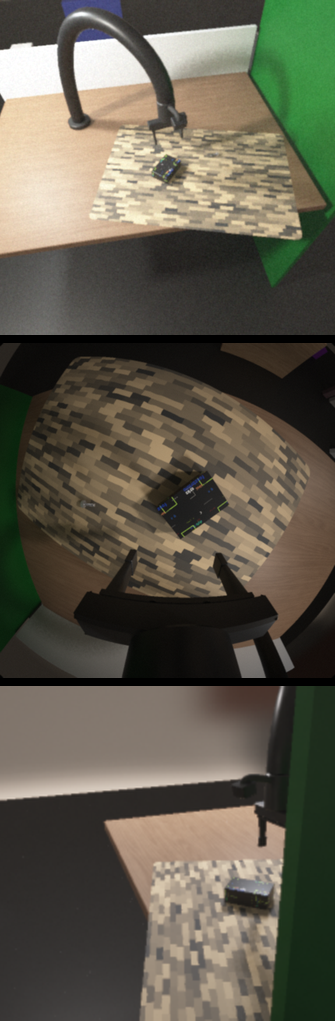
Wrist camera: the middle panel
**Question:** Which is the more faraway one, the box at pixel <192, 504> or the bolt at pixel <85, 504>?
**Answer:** My answer is the bolt.

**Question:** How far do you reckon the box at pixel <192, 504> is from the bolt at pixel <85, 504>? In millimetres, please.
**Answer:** That's roughly 193 millimetres.

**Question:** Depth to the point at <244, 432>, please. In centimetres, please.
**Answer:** 20.9 centimetres from the camera.

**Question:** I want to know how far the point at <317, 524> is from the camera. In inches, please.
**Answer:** Estimated at 9.4 inches.

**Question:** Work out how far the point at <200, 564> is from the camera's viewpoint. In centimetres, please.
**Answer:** Estimated at 27.1 centimetres.

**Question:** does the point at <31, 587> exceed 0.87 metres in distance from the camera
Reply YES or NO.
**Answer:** NO

